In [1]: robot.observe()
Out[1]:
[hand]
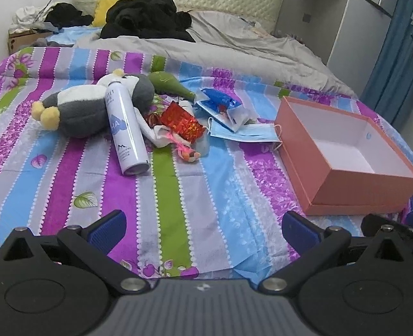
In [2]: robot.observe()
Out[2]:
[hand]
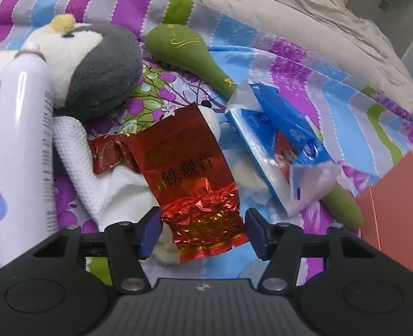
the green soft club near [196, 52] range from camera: 13.7 inches.
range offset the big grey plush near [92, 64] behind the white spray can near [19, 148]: 2.6 inches.
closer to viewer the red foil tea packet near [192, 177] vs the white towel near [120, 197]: The red foil tea packet.
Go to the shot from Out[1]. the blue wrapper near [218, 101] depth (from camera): 24.6 inches.
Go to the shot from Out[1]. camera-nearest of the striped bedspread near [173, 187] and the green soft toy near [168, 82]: The striped bedspread.
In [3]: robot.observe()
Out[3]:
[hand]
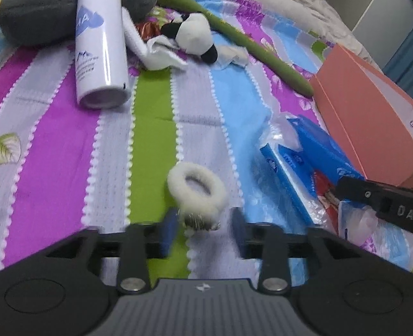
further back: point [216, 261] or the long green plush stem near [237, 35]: The long green plush stem near [237, 35].
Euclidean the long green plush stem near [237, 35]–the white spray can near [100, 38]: 12.2 inches.
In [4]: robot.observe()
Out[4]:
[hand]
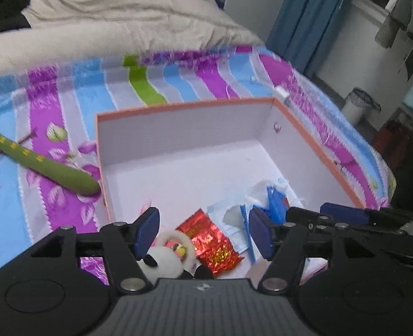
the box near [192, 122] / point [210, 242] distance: 8.0 inches.
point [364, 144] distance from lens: 22.3 inches.
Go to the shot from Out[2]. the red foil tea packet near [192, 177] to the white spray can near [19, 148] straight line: 5.1 inches.
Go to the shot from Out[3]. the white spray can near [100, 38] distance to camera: 8.4 inches.
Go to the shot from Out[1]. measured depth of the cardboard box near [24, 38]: 47.6 inches.
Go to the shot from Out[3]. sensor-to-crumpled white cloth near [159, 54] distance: 11.3 inches.
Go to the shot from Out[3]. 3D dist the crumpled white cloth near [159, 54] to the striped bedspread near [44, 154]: 7.6 inches.
